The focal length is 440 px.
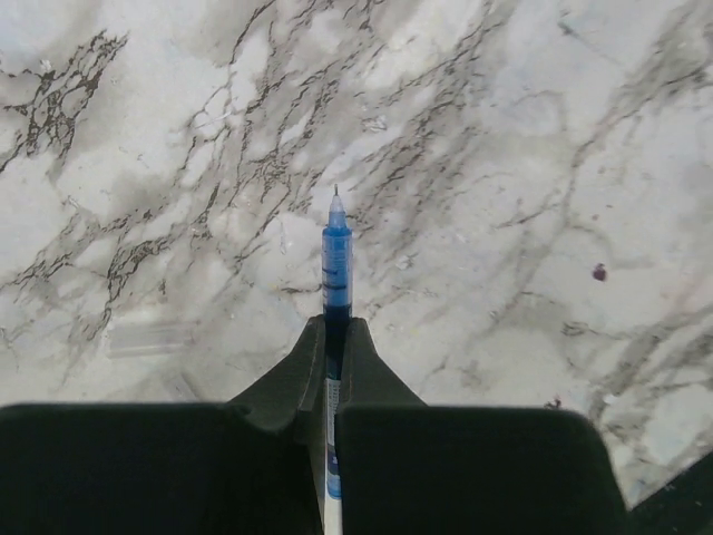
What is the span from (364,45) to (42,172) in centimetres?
16.0

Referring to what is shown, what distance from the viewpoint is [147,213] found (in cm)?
20.9

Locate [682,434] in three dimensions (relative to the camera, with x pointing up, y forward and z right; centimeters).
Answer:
(-9.6, 25.8, 19.3)

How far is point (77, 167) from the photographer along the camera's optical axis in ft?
0.662

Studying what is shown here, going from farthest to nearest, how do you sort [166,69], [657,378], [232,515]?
[657,378]
[166,69]
[232,515]

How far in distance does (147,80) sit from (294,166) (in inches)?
2.96

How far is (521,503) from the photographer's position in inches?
1.14

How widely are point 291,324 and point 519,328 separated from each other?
122mm

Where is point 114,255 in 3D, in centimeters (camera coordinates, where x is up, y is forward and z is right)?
(0.8, 21.2, -12.0)

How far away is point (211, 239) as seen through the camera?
8.40 inches

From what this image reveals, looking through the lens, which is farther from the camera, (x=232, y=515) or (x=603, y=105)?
(x=603, y=105)

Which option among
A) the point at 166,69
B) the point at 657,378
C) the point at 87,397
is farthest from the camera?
the point at 657,378

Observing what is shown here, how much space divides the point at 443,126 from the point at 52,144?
0.182 m

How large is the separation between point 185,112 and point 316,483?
0.177 m

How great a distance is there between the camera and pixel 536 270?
228 mm

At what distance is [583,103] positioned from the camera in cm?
21.0

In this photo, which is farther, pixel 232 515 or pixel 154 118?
pixel 154 118

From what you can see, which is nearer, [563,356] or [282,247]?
[282,247]

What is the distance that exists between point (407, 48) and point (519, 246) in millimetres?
111

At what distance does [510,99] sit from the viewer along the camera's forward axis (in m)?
0.208

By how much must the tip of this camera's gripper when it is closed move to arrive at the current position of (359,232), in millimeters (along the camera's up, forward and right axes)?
(39, 68, 6)

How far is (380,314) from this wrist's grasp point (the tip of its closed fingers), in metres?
0.081

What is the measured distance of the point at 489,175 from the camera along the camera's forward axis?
8.48 inches

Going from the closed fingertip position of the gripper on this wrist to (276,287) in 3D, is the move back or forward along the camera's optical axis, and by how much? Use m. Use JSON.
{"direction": "forward", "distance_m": 0.072}

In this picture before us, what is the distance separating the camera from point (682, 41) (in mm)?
207

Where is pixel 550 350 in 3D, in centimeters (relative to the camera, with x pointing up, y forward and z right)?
(-4.3, 23.9, 10.5)

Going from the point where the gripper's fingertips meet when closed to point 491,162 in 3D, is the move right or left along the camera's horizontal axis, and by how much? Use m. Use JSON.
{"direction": "right", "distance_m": 0.071}
